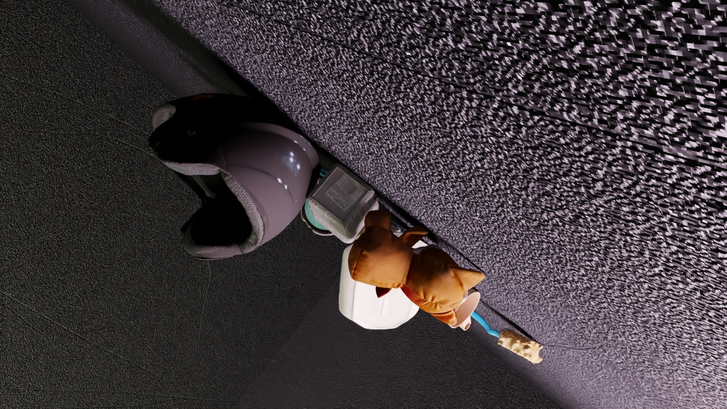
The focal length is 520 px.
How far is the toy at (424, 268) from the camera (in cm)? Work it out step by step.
Edges: (348, 257), (470, 313)
Physical size ≈ 20.8 cm
Size in pixels = √((470 - 348)² + (313 - 257)²) = 134 px
Distance from the camera = focal length × physical size / size in pixels = 520 × 20.8 / 134 = 80.7 cm
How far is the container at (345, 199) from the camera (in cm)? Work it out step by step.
Edges: (350, 171), (310, 226)
Physical size ≈ 11.0 cm
Size in pixels = √((350 - 310)² + (226 - 171)²) = 68 px
Distance from the camera = focal length × physical size / size in pixels = 520 × 11.0 / 68 = 84.1 cm
